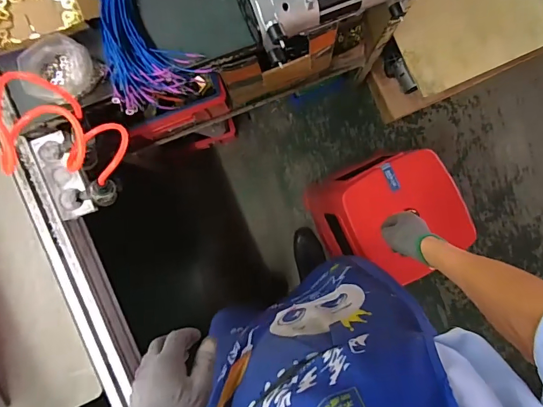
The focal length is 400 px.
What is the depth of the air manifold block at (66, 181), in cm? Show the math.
Endpoints: (46, 134), (81, 217)
Real size ≈ 16.0 cm
Size in pixels = √((81 - 46)² + (217 - 134)²) = 90 px
Distance from the camera = focal length × real size / size in pixels = 400 × 16.0 / 90 = 71.1 cm
